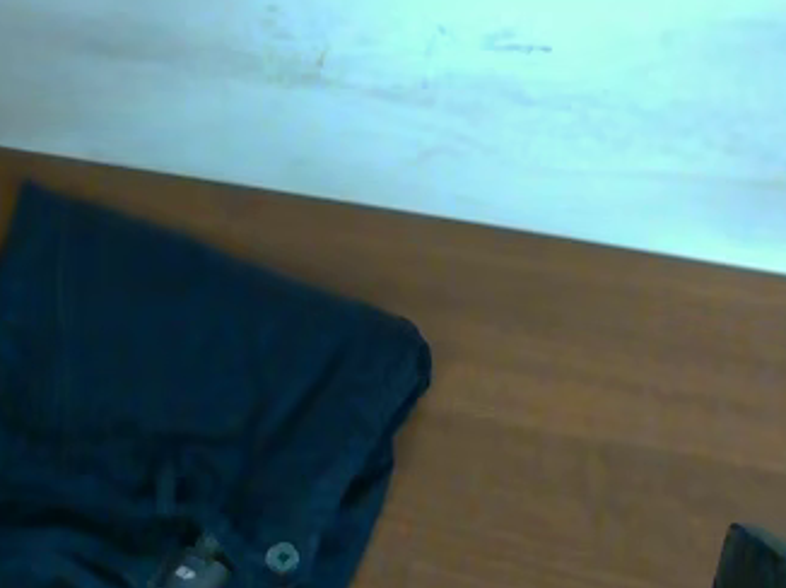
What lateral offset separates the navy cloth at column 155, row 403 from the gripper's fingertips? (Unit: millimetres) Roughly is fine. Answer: Something like 112 mm left.
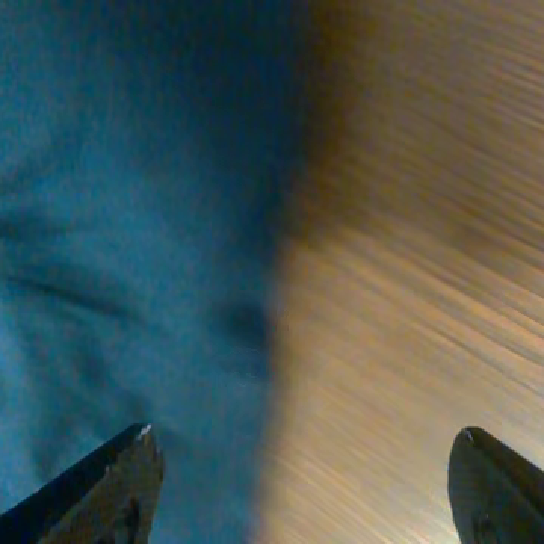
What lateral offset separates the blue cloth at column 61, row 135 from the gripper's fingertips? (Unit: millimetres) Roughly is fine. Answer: Something like 84 mm left.
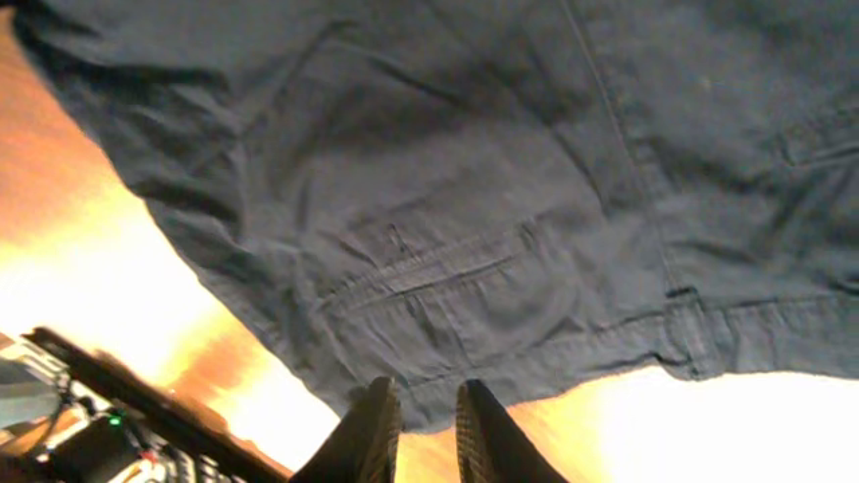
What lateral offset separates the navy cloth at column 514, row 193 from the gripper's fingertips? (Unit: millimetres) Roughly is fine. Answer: Something like 44 mm right.
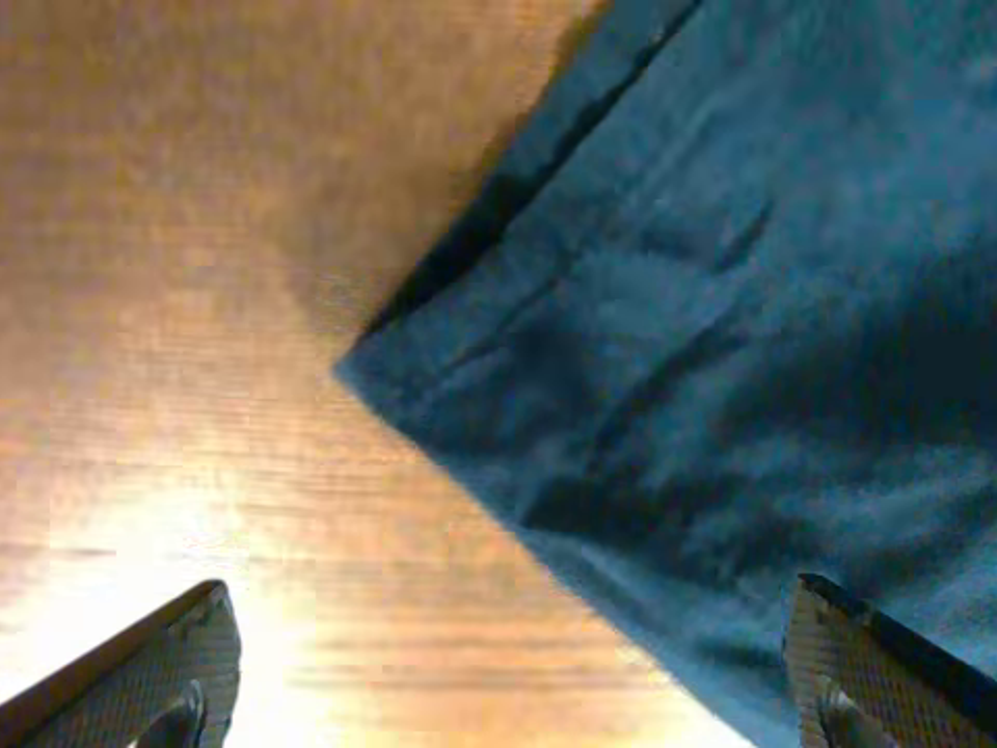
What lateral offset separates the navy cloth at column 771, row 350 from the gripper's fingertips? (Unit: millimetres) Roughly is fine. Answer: Something like 51 mm right.
